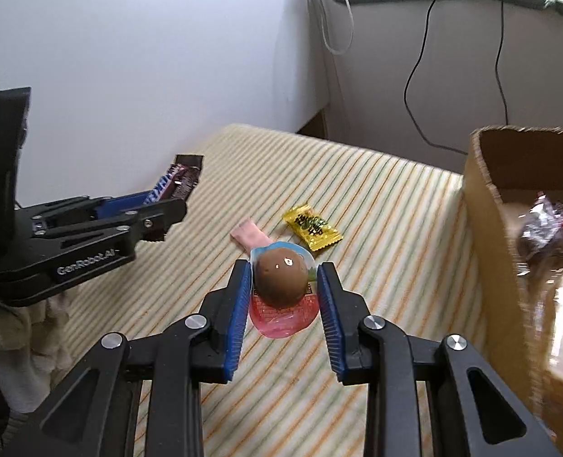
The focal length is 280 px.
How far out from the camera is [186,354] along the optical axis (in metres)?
0.065

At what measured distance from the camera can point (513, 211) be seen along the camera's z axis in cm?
18.1

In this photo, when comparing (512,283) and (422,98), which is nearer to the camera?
(512,283)

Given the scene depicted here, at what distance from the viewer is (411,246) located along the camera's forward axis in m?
0.199

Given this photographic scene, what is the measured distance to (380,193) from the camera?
24.0 centimetres

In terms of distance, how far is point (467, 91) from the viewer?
15.14 inches

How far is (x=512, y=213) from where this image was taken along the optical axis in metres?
0.180

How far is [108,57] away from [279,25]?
1.043 feet

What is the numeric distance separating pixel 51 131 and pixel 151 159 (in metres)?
0.148

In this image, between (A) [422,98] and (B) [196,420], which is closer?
(B) [196,420]

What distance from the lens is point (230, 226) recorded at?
0.838 feet

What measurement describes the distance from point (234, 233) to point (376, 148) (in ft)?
1.619

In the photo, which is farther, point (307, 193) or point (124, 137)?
point (124, 137)

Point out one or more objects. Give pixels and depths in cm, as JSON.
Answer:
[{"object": "open cardboard box", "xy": [488, 193], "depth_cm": 14.2}, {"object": "yellow candy wrapper", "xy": [312, 227], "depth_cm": 22.5}, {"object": "pink wrapper", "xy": [249, 235], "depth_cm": 23.9}, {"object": "striped cloth", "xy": [392, 203], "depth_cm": 22.9}, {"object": "chocolate-egg snack", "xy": [282, 280], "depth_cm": 11.6}]

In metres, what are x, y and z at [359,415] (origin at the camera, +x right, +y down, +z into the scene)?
(0.046, 0.113, 0.135)

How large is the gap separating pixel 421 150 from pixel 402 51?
21.7 centimetres

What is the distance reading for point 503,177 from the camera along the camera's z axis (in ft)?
0.628

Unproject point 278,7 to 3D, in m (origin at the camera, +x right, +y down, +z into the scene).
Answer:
(-0.006, -0.394, 0.386)
